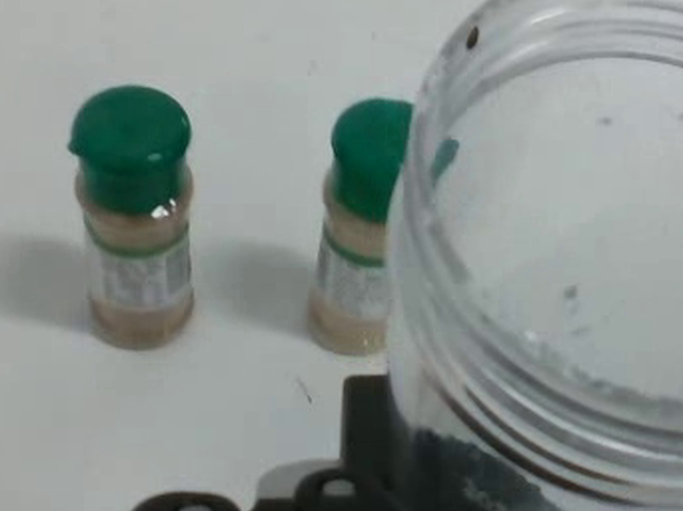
| distance camera to the point at 408,28 (centimeters) | 56 |
| the point at 90,138 z distance from camera (centimeters) | 37 |
| nearer the camera, the point at 324,116 or the point at 360,222 | point at 360,222 |
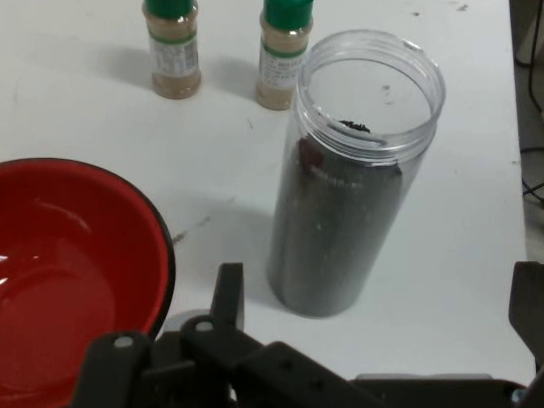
| distance camera to the point at 155,248 (centimeters) | 34 |
| the point at 418,282 z distance from camera (centimeters) | 40 |
| nearer the camera, the point at 209,295 or the point at 398,75 | point at 398,75 |
